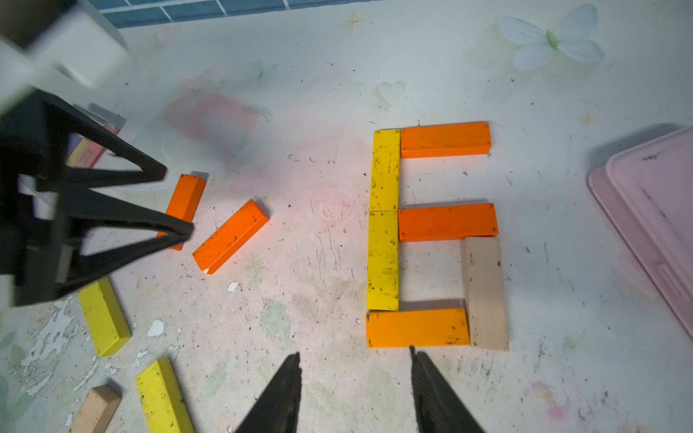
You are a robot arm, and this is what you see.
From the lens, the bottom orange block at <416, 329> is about 21.4 centimetres away.
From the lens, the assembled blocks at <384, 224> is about 24.6 centimetres away.
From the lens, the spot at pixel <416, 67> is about 31.1 centimetres away.
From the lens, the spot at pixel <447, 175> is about 26.2 centimetres away.
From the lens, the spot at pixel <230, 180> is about 31.8 centimetres away.
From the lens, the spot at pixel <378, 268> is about 23.5 centimetres away.
